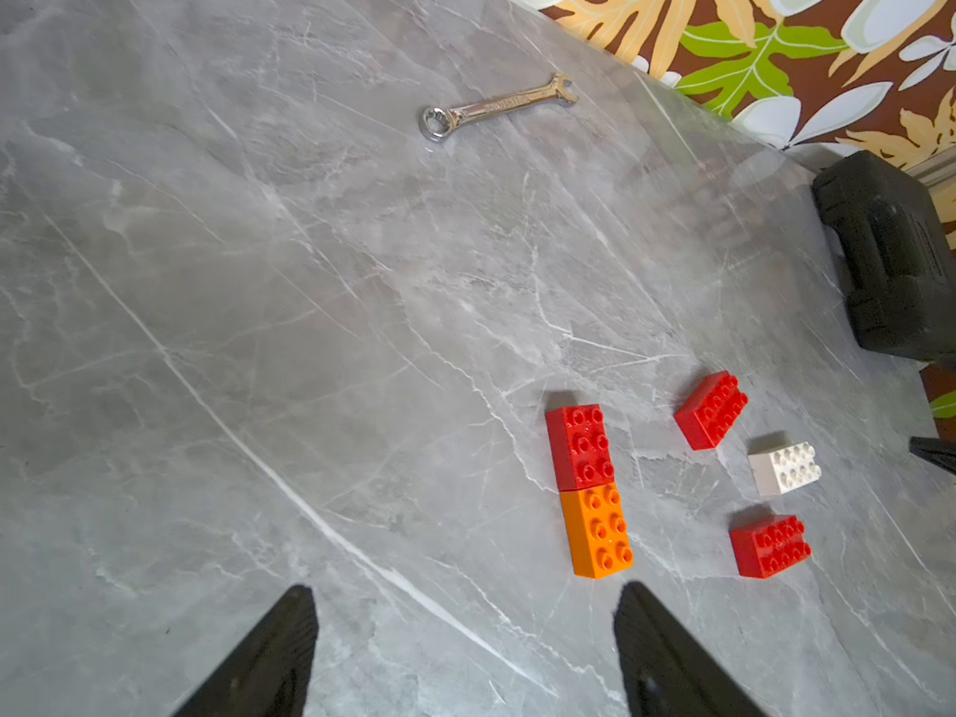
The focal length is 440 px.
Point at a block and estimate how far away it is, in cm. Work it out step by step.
Pixel: (600, 548)
Edges: (569, 537), (626, 526)
Span in the image = √((626 - 569)² + (537 - 526)²) = 58 px
Physical span ≈ 3.7 cm
Distance = focal length × physical span / span in the image = 440 × 3.7 / 58 = 28.1 cm
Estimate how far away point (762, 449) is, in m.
0.397
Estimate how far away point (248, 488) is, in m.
0.207
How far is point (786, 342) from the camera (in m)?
0.465
